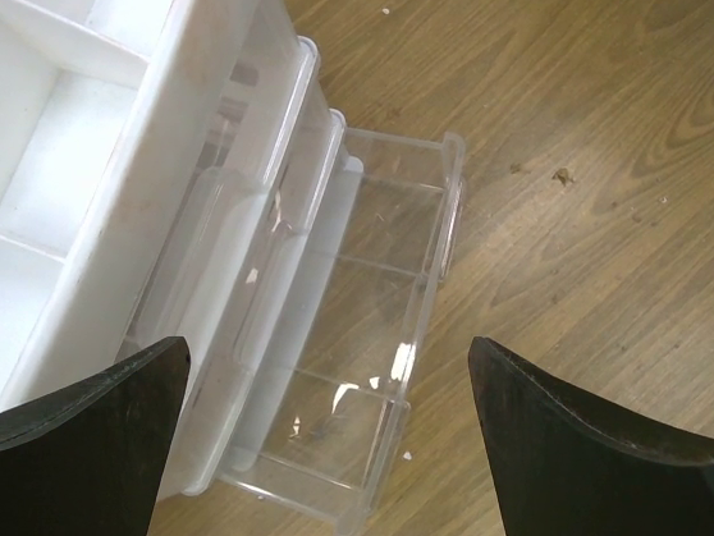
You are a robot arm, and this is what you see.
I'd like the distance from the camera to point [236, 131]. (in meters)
It's 0.223 m away.
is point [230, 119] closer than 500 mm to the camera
yes
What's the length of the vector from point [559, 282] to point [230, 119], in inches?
About 8.9 in, straight-line.
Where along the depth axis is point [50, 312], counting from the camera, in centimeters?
Somewhere near 12.5 cm.
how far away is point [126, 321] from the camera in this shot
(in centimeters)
Approximately 15.2 cm.
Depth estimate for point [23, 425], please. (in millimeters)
Its depth is about 81 mm.
